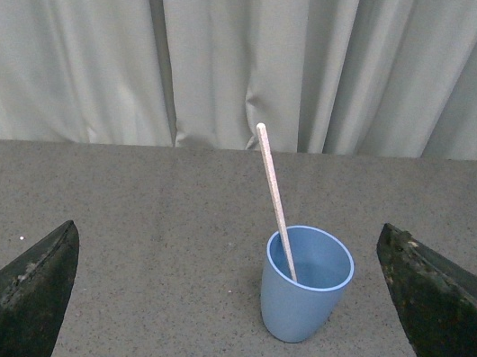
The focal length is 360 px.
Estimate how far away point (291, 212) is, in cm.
55.2
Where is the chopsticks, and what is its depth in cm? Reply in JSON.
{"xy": [274, 196], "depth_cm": 31.5}
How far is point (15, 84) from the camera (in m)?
0.598
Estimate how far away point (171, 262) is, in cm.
45.4
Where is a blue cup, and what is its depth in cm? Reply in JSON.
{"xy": [300, 302], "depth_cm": 31.9}
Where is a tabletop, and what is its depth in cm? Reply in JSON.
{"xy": [130, 200], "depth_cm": 55.5}
